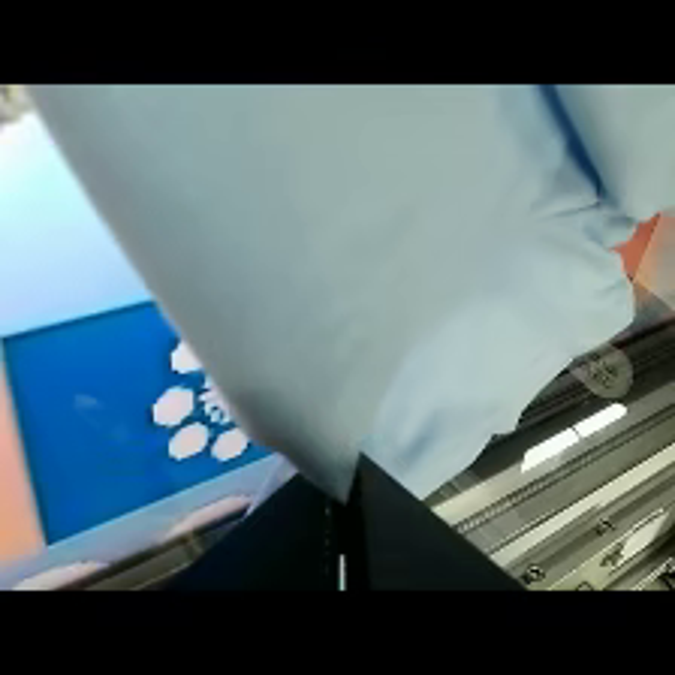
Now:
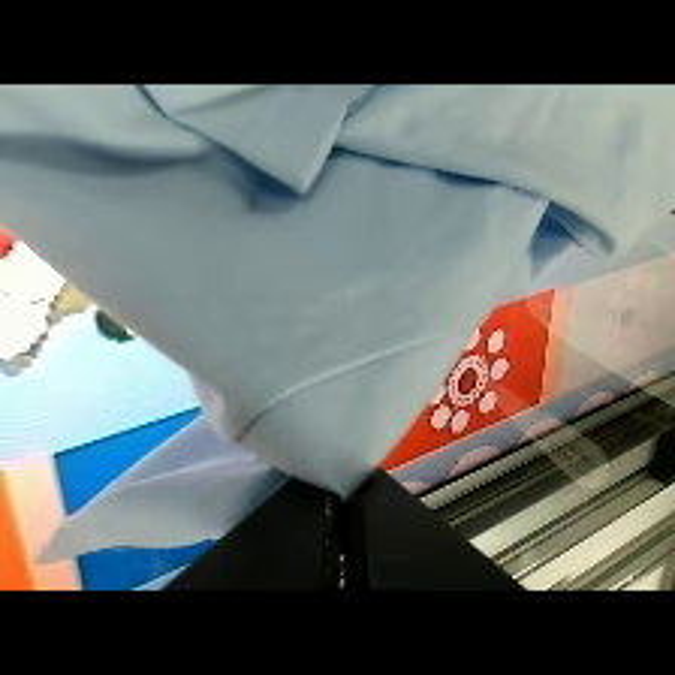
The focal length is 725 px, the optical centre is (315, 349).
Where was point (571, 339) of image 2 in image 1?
out of view
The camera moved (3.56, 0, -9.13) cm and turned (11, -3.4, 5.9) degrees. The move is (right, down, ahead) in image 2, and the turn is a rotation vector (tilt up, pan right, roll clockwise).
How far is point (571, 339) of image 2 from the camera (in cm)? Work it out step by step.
In image 1: out of view, so can't triangulate
Depth ≈ 42.3 cm
